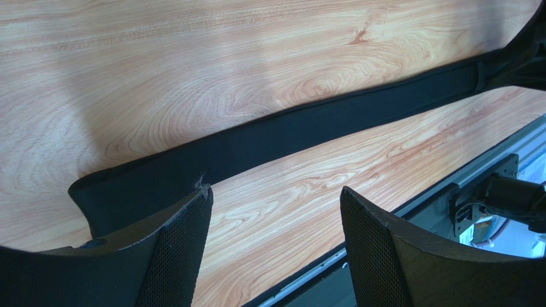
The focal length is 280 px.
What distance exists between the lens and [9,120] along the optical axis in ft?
0.477

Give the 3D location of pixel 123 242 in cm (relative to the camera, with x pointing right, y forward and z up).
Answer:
(-4.0, 7.2, -2.3)

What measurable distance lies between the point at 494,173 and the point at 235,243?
43.8 cm

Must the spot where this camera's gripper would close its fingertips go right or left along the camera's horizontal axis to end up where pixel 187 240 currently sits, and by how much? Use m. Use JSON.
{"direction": "left", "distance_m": 0.034}

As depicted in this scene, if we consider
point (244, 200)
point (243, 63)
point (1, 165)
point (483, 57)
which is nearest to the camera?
point (1, 165)

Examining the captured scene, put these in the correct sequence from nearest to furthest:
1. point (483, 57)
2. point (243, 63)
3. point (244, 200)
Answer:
point (243, 63), point (244, 200), point (483, 57)

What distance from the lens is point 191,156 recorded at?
0.649 feet

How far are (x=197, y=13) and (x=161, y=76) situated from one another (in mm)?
49

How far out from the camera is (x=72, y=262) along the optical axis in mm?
47

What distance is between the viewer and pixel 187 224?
4.21 inches

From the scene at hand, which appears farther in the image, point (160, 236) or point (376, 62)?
point (376, 62)

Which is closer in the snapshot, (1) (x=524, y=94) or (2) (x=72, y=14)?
(2) (x=72, y=14)

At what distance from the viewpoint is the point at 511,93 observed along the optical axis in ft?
1.453

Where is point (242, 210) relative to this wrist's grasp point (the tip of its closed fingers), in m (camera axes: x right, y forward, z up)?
(-0.028, 0.081, -0.026)

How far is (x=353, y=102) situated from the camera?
0.878 feet

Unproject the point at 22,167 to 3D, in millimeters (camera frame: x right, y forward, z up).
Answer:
(-141, 152, -6)

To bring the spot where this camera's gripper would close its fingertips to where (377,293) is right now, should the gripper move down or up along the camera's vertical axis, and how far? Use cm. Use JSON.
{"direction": "down", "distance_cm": 2.7}

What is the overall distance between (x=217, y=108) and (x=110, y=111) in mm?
68

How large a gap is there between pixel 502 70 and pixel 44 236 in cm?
50.0

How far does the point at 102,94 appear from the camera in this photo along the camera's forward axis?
6.46 inches

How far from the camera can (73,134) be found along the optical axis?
0.160 meters

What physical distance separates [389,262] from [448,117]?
0.348 meters

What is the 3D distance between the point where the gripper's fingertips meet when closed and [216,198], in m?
0.082

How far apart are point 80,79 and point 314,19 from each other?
17.4 centimetres

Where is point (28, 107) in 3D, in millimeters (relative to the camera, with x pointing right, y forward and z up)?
(-134, 148, 26)

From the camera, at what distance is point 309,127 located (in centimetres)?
24.6
